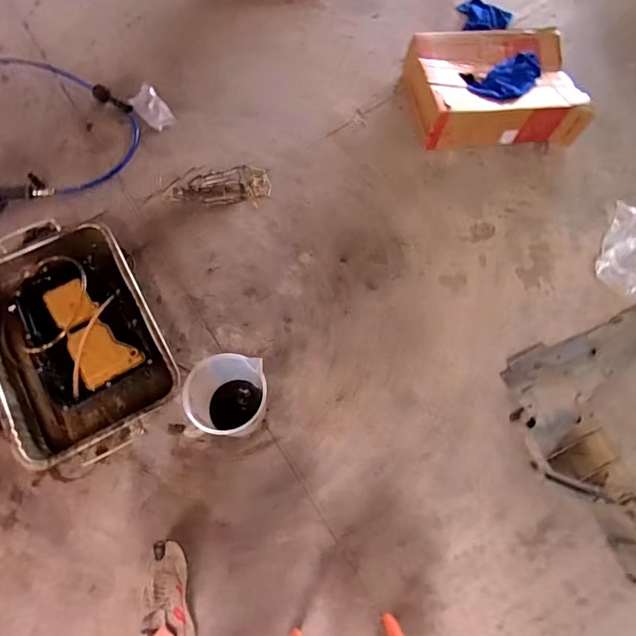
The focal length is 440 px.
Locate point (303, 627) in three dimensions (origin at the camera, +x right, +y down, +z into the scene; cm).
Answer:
(-3.6, 76.2, 108.1)

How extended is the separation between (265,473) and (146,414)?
366 millimetres

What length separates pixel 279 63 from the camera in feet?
5.804

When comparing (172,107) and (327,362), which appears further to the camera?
(172,107)

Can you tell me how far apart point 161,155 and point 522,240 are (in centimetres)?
130.1

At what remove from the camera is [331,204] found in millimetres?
1504

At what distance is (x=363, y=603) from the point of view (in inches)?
43.96

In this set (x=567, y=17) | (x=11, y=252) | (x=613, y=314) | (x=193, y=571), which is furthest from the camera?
(x=567, y=17)

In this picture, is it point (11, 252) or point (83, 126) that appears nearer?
point (11, 252)

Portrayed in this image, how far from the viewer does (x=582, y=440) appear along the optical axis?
1283 mm

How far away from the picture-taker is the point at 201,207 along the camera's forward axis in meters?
1.456

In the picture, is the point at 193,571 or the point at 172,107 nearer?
the point at 193,571

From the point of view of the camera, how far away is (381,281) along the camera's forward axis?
1429 mm

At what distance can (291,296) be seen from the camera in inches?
54.62

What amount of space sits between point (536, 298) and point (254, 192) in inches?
39.91

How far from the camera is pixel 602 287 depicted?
1.464 meters

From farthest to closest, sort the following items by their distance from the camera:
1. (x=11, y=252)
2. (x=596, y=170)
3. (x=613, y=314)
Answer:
(x=596, y=170) → (x=613, y=314) → (x=11, y=252)

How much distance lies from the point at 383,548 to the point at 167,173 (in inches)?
52.82

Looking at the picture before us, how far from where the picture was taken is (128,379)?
1.243m

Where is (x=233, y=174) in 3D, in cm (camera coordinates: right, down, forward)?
(-29.1, -49.5, 151.7)

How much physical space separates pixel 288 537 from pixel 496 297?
978 mm

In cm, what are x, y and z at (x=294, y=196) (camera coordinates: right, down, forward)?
(-8.2, -42.0, 151.5)

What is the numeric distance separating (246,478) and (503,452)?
730 millimetres
